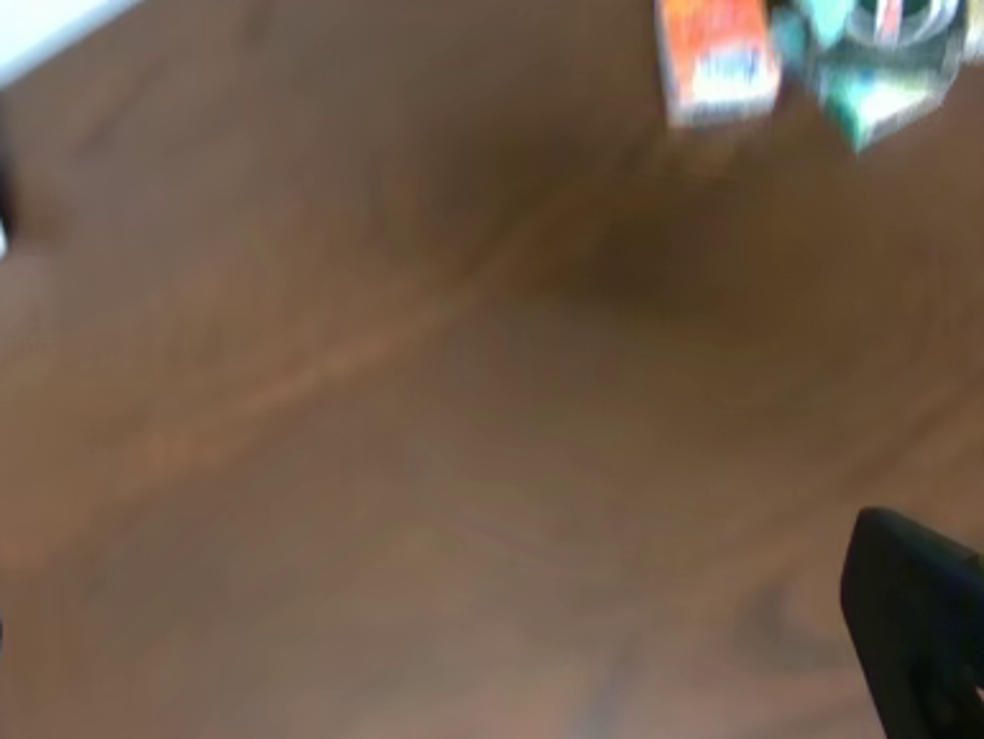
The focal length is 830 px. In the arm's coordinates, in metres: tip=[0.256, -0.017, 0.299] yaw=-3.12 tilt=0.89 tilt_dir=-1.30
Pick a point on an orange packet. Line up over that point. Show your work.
Orange packet: at (722, 65)
Spot straight below the gripper: (604, 658)
Offset right in the image ≈ 0.086 m
Offset up in the image ≈ 0.275 m
Image right, in the arm's axes = (cos(yaw), sin(yaw)) = (cos(-3.12), sin(-3.12)) = (-1.000, -0.022)
Image up, in the arm's axes = (-sin(yaw), cos(yaw)) = (0.022, -1.000)
Move = offset right × image right + offset up × image up = 0.086 × (-1.000, -0.022) + 0.275 × (0.022, -1.000) = (-0.080, -0.277) m
Goal = tip + move = (0.256, -0.017) + (-0.080, -0.277) = (0.176, -0.294) m
Distance to move = √((-0.080)² + (-0.277)²) = 0.288 m
Lined up before the move (within 0.02 m)? 0.288 ≥ 0.02, so no
